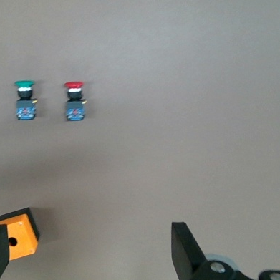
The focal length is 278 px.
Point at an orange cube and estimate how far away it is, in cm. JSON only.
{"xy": [18, 233], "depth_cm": 57.7}
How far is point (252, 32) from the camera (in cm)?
58.0
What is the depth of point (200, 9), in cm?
56.6
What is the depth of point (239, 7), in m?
0.57
